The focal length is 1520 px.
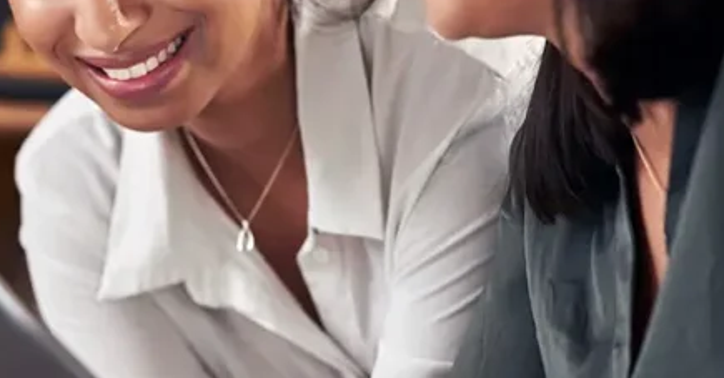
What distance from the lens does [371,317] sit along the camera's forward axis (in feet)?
4.09

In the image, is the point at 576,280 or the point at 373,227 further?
the point at 373,227

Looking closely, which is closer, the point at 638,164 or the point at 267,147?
the point at 638,164

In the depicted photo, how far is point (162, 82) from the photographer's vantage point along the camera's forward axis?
1116mm

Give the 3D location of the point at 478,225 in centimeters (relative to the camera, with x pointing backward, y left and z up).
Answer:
(-111, -8, -3)

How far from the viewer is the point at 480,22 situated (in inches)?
33.6

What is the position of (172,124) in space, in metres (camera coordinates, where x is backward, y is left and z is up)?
(-1.13, 0.14, 0.05)

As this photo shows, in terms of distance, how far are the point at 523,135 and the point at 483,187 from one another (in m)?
0.12

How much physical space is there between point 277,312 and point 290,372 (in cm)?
9

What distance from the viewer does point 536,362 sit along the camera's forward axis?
101 centimetres

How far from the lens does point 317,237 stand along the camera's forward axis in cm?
121

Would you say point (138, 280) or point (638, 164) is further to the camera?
point (138, 280)

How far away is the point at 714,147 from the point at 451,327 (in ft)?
1.22

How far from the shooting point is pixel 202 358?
134 centimetres

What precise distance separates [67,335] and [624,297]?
58 cm

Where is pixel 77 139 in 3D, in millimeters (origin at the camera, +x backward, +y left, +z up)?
(-1281, 241, 42)

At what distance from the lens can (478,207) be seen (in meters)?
1.12

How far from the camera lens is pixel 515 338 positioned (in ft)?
3.32

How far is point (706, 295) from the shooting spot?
77 cm

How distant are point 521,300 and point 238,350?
0.37m

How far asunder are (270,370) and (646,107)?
0.56 meters
